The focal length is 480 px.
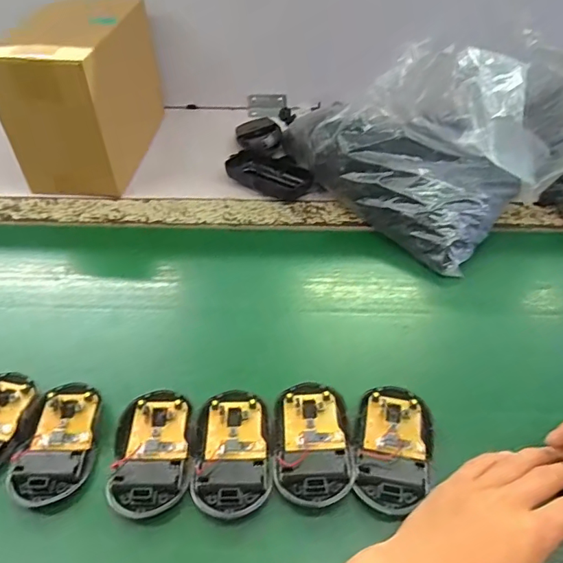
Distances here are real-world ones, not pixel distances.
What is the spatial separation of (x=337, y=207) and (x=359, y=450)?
30.0 centimetres

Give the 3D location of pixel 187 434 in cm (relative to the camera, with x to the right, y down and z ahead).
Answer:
(-7.3, 11.9, 37.1)

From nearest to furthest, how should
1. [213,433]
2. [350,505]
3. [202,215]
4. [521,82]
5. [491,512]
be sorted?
1. [491,512]
2. [350,505]
3. [213,433]
4. [521,82]
5. [202,215]

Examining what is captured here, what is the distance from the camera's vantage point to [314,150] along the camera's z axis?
21.78 inches

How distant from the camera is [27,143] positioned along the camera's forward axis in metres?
0.550

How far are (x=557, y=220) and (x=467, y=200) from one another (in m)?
0.131

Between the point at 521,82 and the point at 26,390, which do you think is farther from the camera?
the point at 521,82

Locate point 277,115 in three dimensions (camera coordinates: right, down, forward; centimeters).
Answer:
(-0.6, -25.5, 73.4)

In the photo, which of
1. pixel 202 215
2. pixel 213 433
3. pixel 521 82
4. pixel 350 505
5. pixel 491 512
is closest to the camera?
pixel 491 512

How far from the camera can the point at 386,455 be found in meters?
0.350

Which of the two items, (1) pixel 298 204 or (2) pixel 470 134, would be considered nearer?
(2) pixel 470 134

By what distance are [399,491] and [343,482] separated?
39 mm

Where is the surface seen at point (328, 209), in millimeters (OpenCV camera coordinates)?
(56, -86, 568)

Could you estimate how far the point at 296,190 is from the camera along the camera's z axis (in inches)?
22.82

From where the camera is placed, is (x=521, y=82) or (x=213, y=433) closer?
(x=213, y=433)

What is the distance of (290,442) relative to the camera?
0.363 m

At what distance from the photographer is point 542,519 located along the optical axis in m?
0.284

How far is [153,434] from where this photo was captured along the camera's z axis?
0.370m

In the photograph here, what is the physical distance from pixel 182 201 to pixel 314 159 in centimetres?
16.7

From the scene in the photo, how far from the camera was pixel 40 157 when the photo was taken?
1.848 ft

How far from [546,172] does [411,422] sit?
0.334 meters

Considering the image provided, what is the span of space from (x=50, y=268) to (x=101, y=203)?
11.0cm

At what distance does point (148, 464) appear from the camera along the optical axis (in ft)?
1.156
